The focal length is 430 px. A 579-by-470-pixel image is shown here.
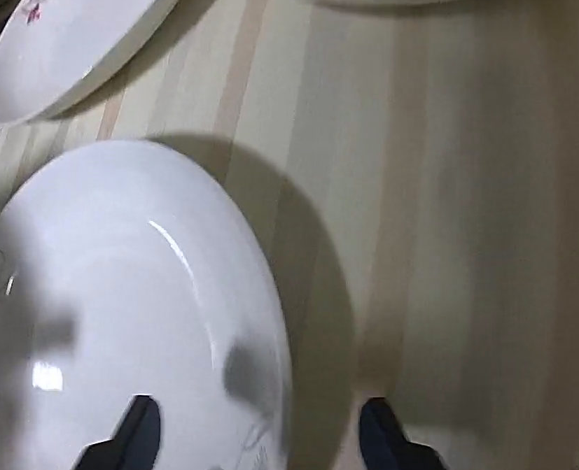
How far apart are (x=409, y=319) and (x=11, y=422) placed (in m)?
0.21

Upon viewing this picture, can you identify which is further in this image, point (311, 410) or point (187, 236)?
point (187, 236)

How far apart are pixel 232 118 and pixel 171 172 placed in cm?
3.9

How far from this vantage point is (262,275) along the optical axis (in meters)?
0.12

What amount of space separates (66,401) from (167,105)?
148 millimetres

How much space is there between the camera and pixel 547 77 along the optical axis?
130 millimetres

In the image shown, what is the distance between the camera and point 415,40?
154 millimetres

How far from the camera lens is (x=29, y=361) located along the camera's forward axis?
0.618 feet

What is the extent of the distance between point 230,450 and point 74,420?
92 millimetres

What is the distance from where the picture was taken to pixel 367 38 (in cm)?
16.2

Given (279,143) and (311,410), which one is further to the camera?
(279,143)

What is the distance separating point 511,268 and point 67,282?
189 mm

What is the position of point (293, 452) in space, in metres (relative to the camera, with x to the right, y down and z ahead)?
(0.002, 0.072, 0.131)

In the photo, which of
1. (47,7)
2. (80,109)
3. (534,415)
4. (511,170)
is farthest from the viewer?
(47,7)

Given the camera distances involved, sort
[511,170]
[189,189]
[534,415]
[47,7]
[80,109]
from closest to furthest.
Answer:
[534,415]
[511,170]
[189,189]
[80,109]
[47,7]

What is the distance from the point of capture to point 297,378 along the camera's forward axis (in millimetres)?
138

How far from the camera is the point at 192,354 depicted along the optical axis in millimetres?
149

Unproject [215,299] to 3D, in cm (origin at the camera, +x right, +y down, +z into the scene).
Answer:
(-2.6, 2.2, 14.7)

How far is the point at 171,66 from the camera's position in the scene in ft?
0.66

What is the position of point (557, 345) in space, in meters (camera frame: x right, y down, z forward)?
(0.082, 0.030, 0.110)

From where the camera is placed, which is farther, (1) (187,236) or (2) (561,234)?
(1) (187,236)

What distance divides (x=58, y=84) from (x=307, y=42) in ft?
0.59

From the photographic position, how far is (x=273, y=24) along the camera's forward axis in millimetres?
184
